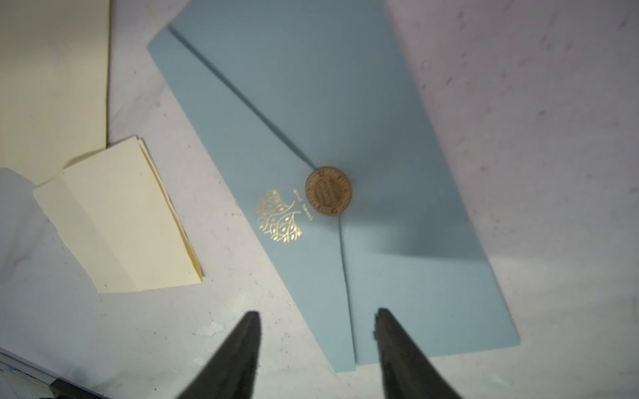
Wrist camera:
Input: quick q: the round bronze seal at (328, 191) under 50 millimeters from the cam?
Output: no
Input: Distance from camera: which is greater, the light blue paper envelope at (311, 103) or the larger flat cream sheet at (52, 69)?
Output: The larger flat cream sheet is further away.
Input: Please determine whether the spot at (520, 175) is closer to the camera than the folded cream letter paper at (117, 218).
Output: yes
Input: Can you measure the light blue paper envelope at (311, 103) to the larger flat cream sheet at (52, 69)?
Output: Around 184 millimeters, point to point.
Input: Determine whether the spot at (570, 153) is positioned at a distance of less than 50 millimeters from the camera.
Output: no
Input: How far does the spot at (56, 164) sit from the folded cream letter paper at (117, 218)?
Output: I'd say 63 millimeters.
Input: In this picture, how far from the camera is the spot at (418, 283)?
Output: Its depth is about 125 millimeters.
